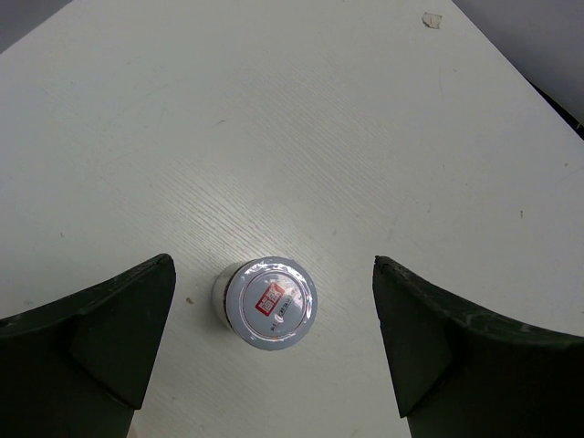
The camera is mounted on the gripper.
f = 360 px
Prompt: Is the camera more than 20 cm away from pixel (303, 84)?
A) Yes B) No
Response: A

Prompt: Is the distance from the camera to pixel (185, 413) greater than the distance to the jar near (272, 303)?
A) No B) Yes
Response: B

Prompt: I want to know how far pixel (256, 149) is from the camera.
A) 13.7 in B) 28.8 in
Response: A

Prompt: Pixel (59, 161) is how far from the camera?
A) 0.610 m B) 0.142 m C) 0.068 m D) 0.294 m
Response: D

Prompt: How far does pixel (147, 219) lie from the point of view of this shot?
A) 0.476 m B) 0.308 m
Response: B

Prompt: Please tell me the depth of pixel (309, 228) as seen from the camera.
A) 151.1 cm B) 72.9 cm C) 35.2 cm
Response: C

